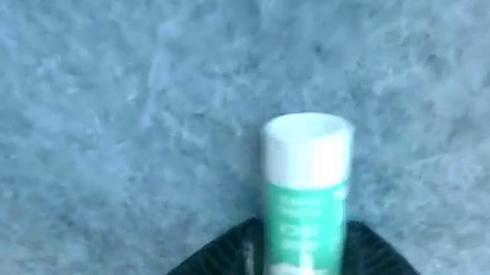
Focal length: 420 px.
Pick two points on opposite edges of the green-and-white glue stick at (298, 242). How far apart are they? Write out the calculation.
True span ~ 1.9 cm
Opposite edges: (268, 242), (343, 242)
Apparent span = 343 - 268 = 75 px
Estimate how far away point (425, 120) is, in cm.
10.6
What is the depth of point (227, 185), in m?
0.114
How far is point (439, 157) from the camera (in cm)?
11.0
